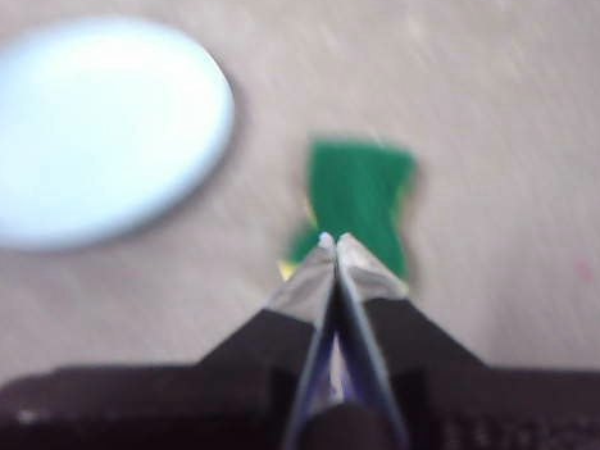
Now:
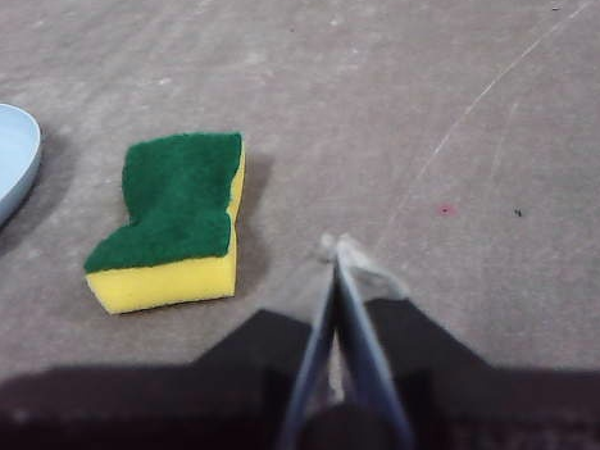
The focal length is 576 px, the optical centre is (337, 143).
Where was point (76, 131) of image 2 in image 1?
[249, 80]
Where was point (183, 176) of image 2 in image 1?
[366, 192]
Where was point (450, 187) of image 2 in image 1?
[593, 251]
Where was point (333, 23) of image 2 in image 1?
[497, 0]
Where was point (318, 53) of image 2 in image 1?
[480, 39]
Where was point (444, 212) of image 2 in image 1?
[584, 278]
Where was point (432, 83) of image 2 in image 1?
[592, 117]
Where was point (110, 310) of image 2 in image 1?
hidden
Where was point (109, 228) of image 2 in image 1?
[286, 205]
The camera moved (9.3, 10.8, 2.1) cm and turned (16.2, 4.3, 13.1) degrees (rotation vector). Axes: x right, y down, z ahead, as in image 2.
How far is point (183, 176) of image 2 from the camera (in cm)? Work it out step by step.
Same point in image 1: (366, 192)
Lens distortion: small
Without the rotation = (366, 192) rotated by (-16.2, -4.3, -13.1) degrees = (354, 360)
Parallax in y = 360 - 176 = 184 px
Pixels from centre = 360 - 143 = 217 px
Depth = (focal length * move down - pixels from centre * move ahead) / parallax = (576 * 10.8 - 217 * 2.1) / 184 = (6220.8 - 455.7) / 184 = 5765.1 / 184 = 31.3 cm
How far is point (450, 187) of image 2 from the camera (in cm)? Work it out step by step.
Same point in image 1: (593, 251)
Lens distortion: small
Without the rotation = (593, 251) rotated by (-16.2, -4.3, -13.1) degrees = (599, 364)
Parallax in y = 364 - 187 = 177 px
Pixels from centre = 364 - 143 = 221 px
Depth = (focal length * move down - pixels from centre * move ahead) / parallax = (576 * 10.8 - 221 * 2.1) / 177 = (6220.8 - 464.1) / 177 = 5756.7 / 177 = 32.5 cm
